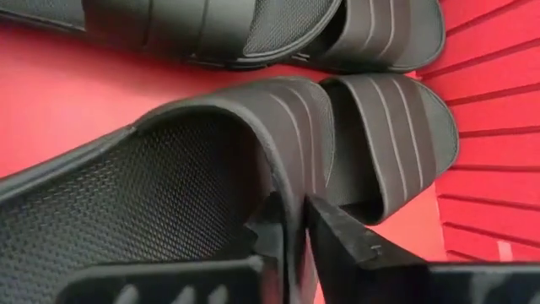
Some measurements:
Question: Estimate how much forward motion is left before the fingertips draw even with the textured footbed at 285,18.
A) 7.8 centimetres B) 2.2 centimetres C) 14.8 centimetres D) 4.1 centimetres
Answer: A

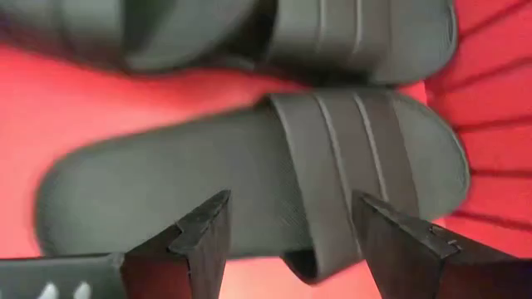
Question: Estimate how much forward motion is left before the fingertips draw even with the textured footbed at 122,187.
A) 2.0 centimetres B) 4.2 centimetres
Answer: B

